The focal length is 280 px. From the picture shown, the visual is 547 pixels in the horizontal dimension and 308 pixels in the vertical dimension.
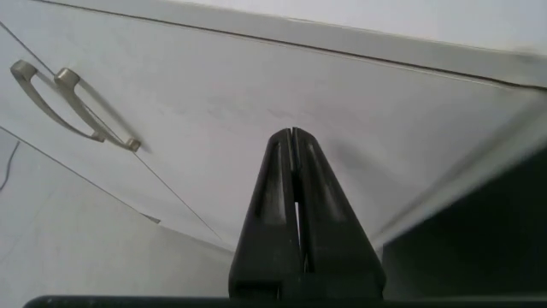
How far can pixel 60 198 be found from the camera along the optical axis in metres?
1.088

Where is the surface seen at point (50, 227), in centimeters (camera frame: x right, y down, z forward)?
(-82.2, 27.9, 103.1)

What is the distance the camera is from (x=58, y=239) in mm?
1002

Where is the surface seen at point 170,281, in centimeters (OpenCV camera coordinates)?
(-32.5, 41.8, 89.5)

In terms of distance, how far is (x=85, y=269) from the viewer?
93.7 centimetres

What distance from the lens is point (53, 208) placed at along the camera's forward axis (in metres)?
1.070

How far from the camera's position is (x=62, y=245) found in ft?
3.243

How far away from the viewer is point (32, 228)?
103.7 cm

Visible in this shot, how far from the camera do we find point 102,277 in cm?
91.9

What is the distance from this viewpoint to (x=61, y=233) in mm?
1015

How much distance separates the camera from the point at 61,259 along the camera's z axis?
37.81 inches
